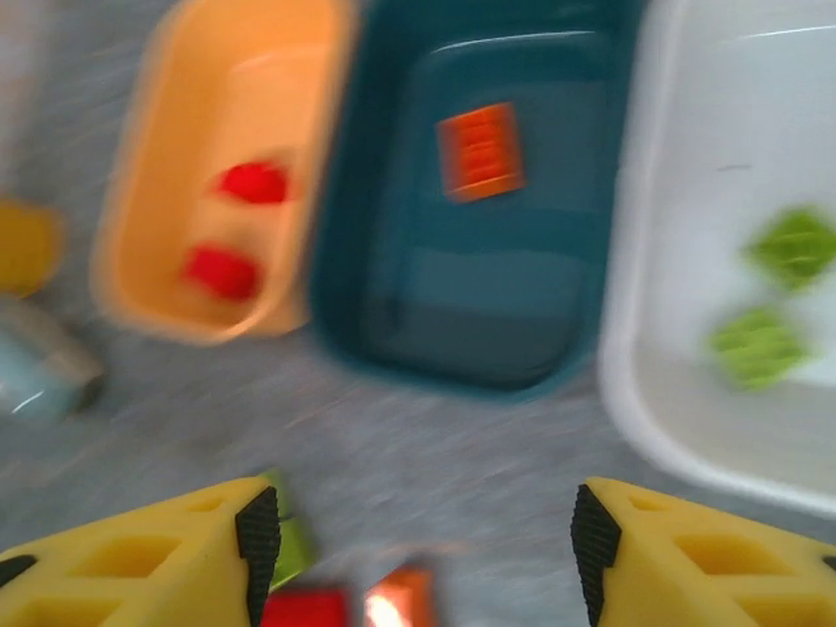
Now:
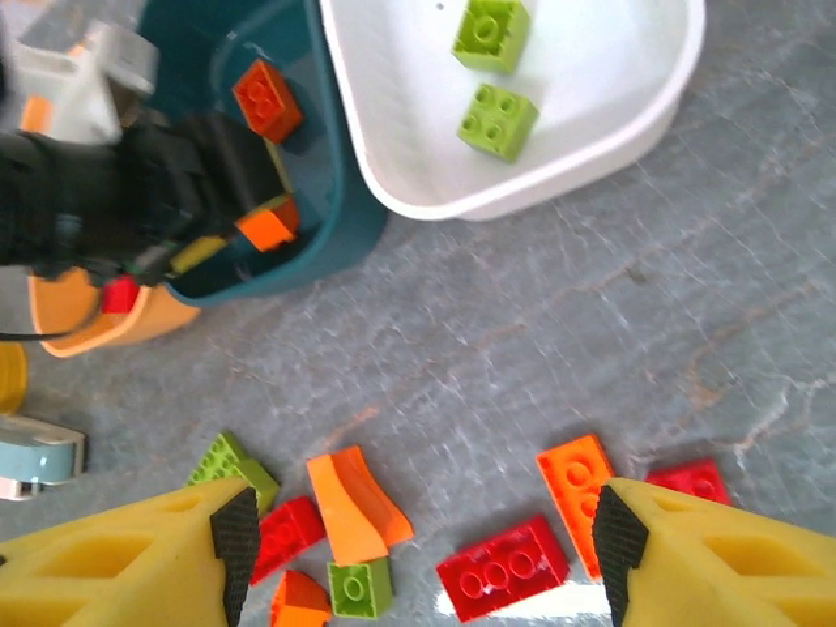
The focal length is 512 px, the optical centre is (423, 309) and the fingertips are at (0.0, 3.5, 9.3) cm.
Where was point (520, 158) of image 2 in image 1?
[752, 391]
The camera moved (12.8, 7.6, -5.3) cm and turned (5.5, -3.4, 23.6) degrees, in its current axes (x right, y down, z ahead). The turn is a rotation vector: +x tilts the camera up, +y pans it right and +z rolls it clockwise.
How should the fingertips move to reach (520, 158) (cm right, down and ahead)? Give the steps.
Match in image 1: (752, 391)
Lens distortion: small
With the camera's turn undone = (752, 391) rotated by (-5.5, 3.4, -23.6) degrees = (815, 292)
Parallax in x = 815 - 520 = 295 px
Pixels from centre = 815 - 423 = 392 px
Depth = (focal length · move right - pixels from centre · move ahead) / parallax = (512 · 12.8 - 392 · (-5.3)) / 295 = (6553.6 - (-2077.6)) / 295 = 8631.2 / 295 = 29.3 cm
Right of the camera = (x - centre x) · depth / focal length = (520 - 423) · 29.3 / 512 = 5.6 cm
Down from the camera = (y - centre y) · depth / focal length = (158 - 309) · 29.3 / 512 = -8.6 cm
From the fingertips = (right, down, depth) - fingertips = (5.6, -8.6, 29.3) - (0.0, 3.5, 9.3) = (5.6, -12.1, 20.0) cm
Would the fingertips close on that exact spot? no
